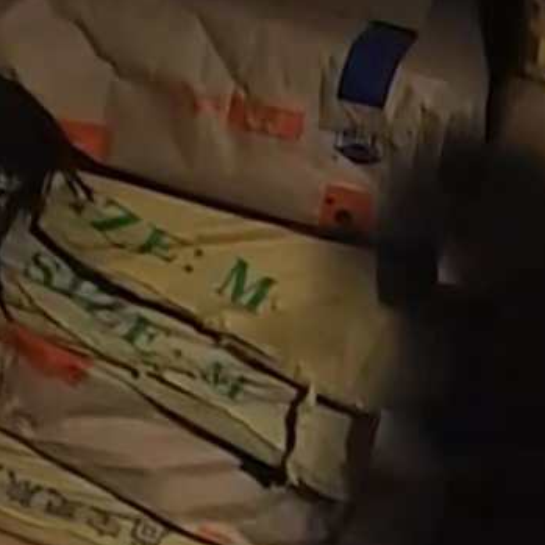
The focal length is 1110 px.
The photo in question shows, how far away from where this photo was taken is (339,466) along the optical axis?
45.87 inches

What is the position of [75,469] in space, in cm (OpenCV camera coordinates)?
(-23.8, 23.7, 134.3)

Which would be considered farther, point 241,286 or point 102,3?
point 241,286

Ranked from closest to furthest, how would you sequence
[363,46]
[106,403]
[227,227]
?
[363,46] < [227,227] < [106,403]

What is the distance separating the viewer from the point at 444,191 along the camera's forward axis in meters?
1.006

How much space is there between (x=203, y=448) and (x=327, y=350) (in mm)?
268

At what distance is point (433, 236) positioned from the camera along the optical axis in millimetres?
1046

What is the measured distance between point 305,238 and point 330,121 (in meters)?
0.147

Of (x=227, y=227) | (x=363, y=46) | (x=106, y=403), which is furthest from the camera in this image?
(x=106, y=403)

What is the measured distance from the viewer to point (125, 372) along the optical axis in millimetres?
1242

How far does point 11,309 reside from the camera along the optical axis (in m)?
1.289

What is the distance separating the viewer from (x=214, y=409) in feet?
3.991

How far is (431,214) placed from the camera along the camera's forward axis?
1.028 metres

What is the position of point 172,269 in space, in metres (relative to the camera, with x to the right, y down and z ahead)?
(-0.102, -0.003, 1.128)

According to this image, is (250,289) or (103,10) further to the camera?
(250,289)

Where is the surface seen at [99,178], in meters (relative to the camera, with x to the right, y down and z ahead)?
(-0.176, -0.095, 1.117)

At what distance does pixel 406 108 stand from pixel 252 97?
5.63 inches

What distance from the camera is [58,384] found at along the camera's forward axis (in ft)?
4.235

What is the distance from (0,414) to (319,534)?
1.319 ft

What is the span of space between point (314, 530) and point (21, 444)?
0.368m

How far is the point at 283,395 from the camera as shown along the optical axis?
116.7cm

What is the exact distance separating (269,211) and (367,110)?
15.9 centimetres

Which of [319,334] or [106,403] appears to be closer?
[319,334]
